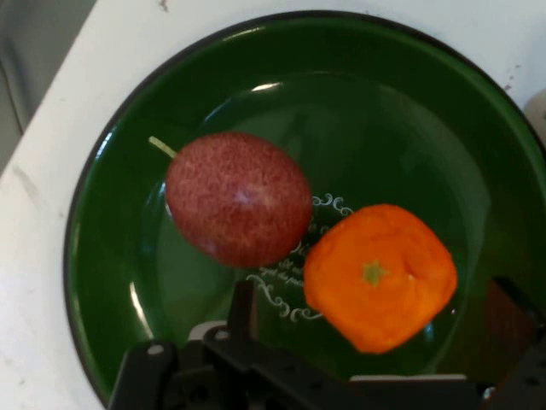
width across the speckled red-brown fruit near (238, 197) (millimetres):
64
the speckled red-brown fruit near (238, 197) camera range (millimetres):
205
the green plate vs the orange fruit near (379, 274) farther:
green plate
